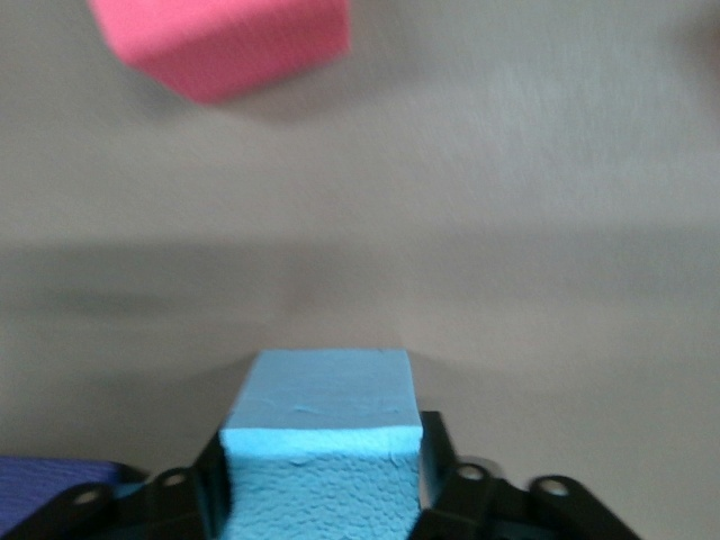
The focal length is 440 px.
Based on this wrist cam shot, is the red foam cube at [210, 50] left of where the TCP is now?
Yes.
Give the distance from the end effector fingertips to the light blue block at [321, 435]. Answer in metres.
roughly 0.04 m
